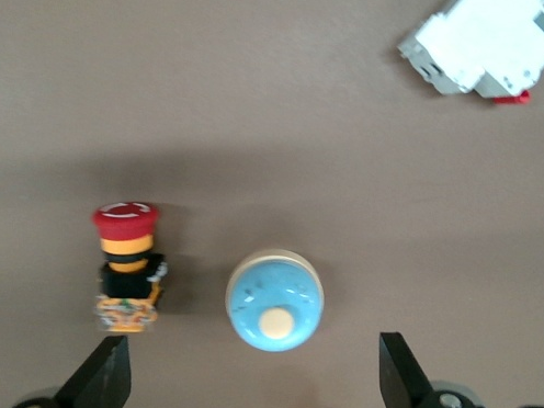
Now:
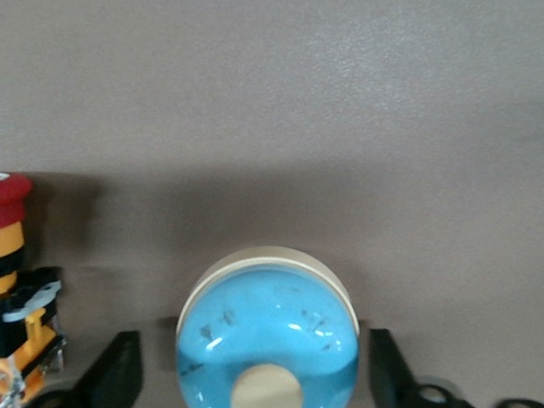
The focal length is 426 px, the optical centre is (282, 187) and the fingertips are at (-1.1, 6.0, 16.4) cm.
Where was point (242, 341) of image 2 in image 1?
[265, 297]
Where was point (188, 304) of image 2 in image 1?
[234, 277]
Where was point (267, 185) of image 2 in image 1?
[279, 216]
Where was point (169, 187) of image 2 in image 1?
[226, 214]
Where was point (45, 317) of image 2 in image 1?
[158, 279]
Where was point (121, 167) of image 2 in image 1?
[201, 203]
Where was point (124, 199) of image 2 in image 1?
[202, 220]
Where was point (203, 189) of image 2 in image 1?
[245, 216]
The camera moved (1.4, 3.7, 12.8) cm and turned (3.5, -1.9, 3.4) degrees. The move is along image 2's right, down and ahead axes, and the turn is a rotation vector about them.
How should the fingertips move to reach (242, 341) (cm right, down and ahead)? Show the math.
Match in image 1: (265, 297)
Lens distortion: small
Without the rotation = (265, 297) rotated by (-3.5, 1.9, -3.4) degrees = (286, 326)
Disparity in x = 286 - 242 = 44 px
Pixels from centre = 286 - 282 = 4 px
Depth = (focal length × move right - pixels from centre × move ahead) / disparity = (426 × 1.4 - 4 × 12.8) / 44 = (596.4 - 51.2) / 44 = 545.2 / 44 = 12.4 cm
Right of the camera = (x - centre x) × depth / focal length = (242 - 282) × 12.4 / 426 = -1.2 cm
Down from the camera = (y - centre y) × depth / focal length = (341 - 187) × 12.4 / 426 = 4.5 cm
Offset = (right, down, depth) - fingertips = (-1.2, 4.5, 12.4) - (-1.1, 6.0, 16.4) = (-0.1, -1.5, -4.0) cm
Is that point where the fingertips would close? no
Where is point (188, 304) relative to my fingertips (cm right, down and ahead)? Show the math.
Match in image 1: (234, 277)
Lens distortion: small
Without the rotation = (234, 277) rotated by (-3.5, 1.9, -3.4) degrees = (254, 307)
Disparity in x = 254 - 188 = 66 px
Pixels from centre = 254 - 282 = -28 px
Depth = (focal length × move right - pixels from centre × move ahead) / disparity = (426 × 1.4 - (-28) × 12.8) / 66 = (596.4 - (-358.4)) / 66 = 954.8 / 66 = 14.5 cm
Right of the camera = (x - centre x) × depth / focal length = (188 - 282) × 14.5 / 426 = -3.2 cm
Down from the camera = (y - centre y) × depth / focal length = (304 - 187) × 14.5 / 426 = 4.0 cm
Offset = (right, down, depth) - fingertips = (-3.2, 4.0, 14.5) - (-1.1, 6.0, 16.4) = (-2.1, -2.0, -1.9) cm
Is that point where the fingertips would close? no
